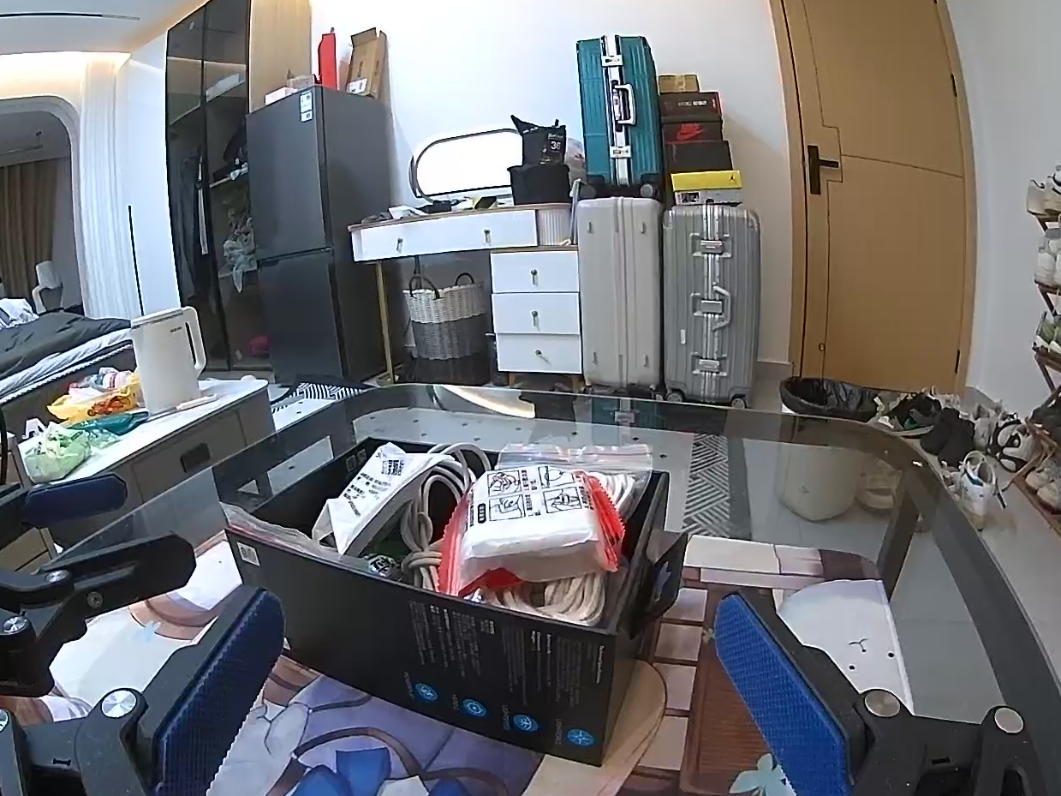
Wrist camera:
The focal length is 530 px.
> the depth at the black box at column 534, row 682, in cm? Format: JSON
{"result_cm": 16.9}
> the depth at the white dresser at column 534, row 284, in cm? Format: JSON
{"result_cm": 192.4}
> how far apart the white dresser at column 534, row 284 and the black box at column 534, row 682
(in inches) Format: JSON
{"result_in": 74.5}
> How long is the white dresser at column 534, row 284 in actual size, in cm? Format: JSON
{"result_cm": 48.2}
